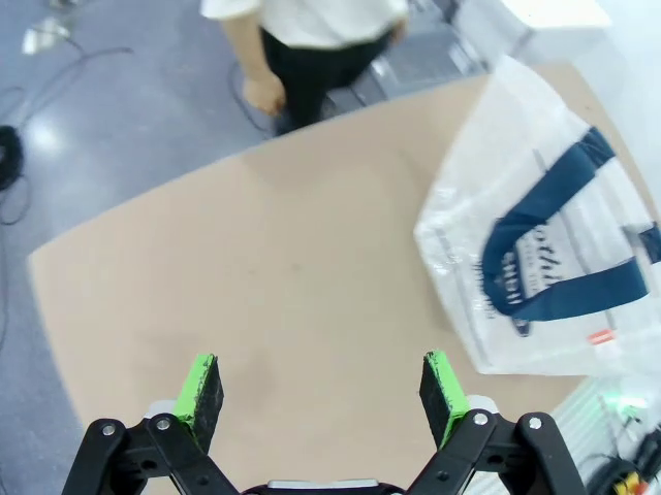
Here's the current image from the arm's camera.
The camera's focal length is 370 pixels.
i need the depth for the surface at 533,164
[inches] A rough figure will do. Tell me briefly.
The range from the camera to the surface at 533,164 is 13 inches.
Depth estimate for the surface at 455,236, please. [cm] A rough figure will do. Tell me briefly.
The z-distance from the camera to the surface at 455,236 is 51 centimetres.
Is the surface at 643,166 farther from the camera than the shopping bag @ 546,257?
yes
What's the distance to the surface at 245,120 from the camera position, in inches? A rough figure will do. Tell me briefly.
The surface at 245,120 lies at roughly 63 inches from the camera.
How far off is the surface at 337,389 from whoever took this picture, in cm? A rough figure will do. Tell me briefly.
The camera is separated from the surface at 337,389 by 47 centimetres.
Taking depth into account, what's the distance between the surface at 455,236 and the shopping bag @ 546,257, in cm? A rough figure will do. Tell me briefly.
Taking depth into account, the surface at 455,236 and the shopping bag @ 546,257 are 17 centimetres apart.
